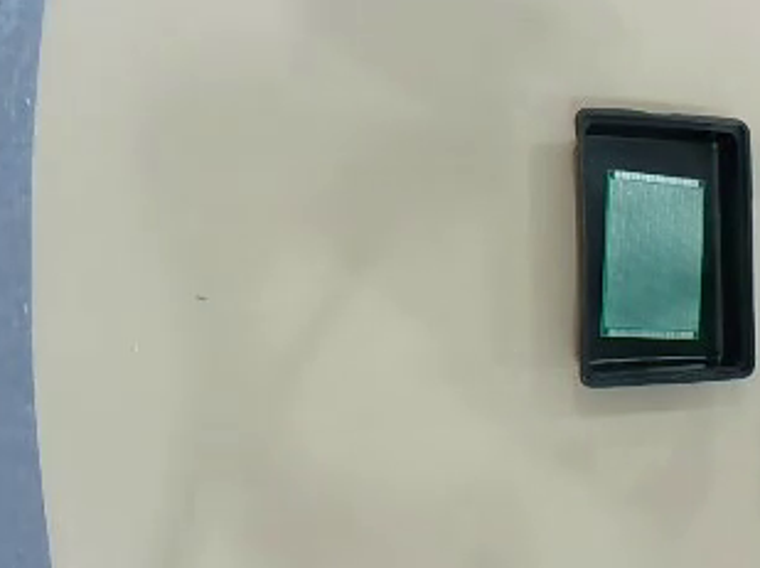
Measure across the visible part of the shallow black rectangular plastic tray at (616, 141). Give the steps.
Actual size: about 12.7 cm
Edges: (582, 248), (752, 246)
Size in the image = sqrt((752 - 582)^2 + (248 - 246)^2) = 170 px
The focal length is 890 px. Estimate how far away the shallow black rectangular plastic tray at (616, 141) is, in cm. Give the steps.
Depth = focal length * actual size / size in the image = 890 * 12.7 / 170 = 66.5 cm
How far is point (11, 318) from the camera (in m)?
1.279
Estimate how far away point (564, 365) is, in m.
0.623
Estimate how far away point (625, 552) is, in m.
0.649
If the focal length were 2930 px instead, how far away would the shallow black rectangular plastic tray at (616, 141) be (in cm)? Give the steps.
Depth = focal length * actual size / size in the image = 2930 * 12.7 / 170 = 218.9 cm
